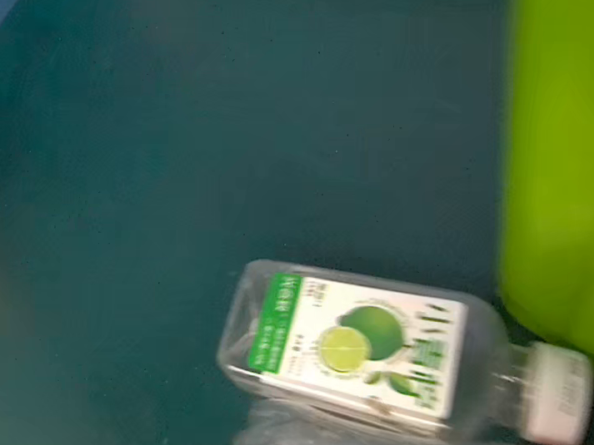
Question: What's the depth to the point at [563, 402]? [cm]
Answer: 25.7 cm.

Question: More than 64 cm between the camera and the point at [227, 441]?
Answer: No

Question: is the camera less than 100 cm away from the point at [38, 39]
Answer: Yes

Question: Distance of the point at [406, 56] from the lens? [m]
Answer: 0.415 m or so.

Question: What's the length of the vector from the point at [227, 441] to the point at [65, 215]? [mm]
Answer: 216 mm or so.

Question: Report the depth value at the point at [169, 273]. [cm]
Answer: The depth is 37.4 cm.

